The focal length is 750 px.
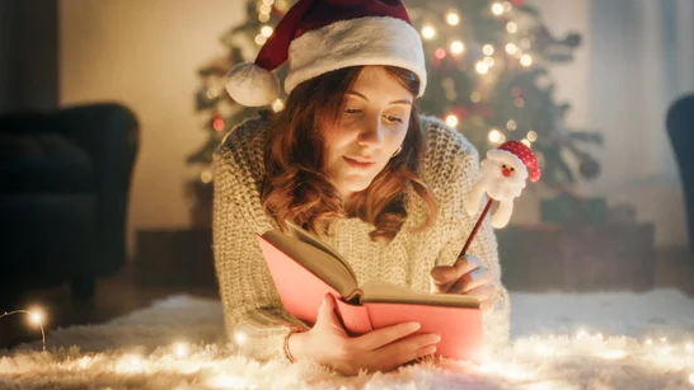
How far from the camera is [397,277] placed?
125 cm

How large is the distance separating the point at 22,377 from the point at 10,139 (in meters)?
1.23

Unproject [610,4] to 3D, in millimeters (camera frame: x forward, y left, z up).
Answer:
(3176, -1119, 809)

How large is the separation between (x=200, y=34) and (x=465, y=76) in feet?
4.87

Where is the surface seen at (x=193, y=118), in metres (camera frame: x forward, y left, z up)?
(3.31, 0.67, 0.33)

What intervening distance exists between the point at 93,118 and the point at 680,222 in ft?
7.79

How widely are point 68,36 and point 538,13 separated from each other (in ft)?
6.92

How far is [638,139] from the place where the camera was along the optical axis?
3211 millimetres

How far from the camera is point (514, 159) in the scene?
0.90m

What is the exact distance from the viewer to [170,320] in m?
1.63

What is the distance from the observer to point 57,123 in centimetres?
223

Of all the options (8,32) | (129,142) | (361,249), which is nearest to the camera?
(361,249)

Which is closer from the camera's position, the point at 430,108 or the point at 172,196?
the point at 430,108

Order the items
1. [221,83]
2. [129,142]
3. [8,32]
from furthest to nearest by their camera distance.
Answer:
[8,32] → [221,83] → [129,142]

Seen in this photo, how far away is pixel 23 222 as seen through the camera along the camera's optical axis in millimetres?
1993

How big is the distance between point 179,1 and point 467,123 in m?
1.67

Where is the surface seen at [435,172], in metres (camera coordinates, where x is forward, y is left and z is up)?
(1.21, -0.14, 0.04)

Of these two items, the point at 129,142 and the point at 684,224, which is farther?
the point at 684,224

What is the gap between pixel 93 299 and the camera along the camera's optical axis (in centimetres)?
214

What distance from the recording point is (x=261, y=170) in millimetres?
1209

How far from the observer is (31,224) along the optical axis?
201 cm

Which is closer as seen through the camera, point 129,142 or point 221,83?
point 129,142

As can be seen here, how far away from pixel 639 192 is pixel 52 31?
272 centimetres
